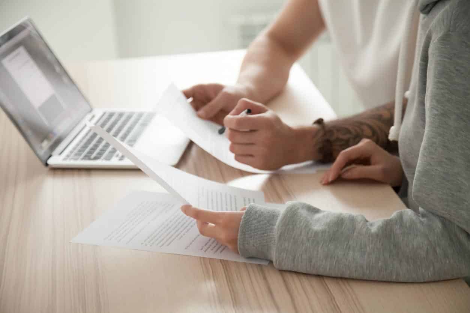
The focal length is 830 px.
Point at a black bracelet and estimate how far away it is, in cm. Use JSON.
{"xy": [325, 143], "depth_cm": 133.7}
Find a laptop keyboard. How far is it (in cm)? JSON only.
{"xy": [116, 128], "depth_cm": 142.6}
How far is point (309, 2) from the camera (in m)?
1.71
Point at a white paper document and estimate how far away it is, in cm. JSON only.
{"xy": [158, 228], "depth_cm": 114.9}
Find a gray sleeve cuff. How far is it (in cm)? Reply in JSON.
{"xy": [258, 232], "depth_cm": 107.9}
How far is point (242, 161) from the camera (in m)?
1.30
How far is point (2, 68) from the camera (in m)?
1.29
